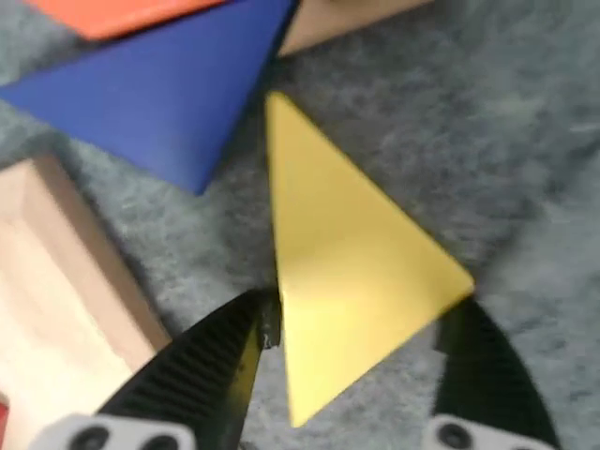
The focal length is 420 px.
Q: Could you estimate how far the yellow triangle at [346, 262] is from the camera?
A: 10.6 cm
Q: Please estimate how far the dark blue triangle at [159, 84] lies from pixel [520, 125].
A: 7.9 cm
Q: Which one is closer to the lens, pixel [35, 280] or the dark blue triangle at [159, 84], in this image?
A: the dark blue triangle at [159, 84]
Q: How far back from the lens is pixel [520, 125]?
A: 9.6 cm
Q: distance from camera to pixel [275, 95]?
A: 9.1 cm
